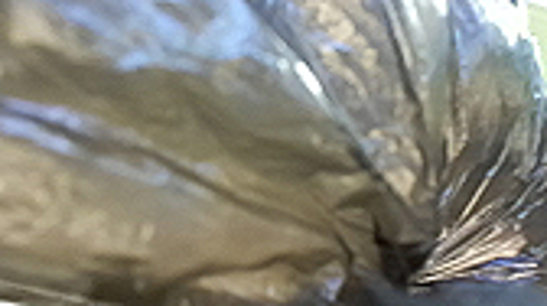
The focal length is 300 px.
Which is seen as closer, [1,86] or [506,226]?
[1,86]

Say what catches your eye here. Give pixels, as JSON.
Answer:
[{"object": "trash bag", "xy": [206, 154]}]

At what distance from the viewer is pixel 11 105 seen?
79 millimetres

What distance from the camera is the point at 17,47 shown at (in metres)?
0.08

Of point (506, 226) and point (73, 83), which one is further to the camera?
point (506, 226)

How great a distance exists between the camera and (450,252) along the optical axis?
137 millimetres

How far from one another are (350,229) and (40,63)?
0.13 m

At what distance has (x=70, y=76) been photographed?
0.270 ft

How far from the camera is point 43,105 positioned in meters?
0.08

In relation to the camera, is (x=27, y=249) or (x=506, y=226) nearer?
(x=27, y=249)

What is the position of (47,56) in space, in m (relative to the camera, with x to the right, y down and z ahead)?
(-0.061, -0.026, 0.079)

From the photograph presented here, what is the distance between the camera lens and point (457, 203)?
0.443 feet

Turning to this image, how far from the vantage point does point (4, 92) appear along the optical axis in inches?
3.29

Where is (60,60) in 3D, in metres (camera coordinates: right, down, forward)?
(-0.058, -0.025, 0.080)

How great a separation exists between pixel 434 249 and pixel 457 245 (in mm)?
13

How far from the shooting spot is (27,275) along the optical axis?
0.09 metres

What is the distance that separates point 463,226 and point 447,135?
4.4 centimetres

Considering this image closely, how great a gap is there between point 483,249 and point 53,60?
18.5 centimetres
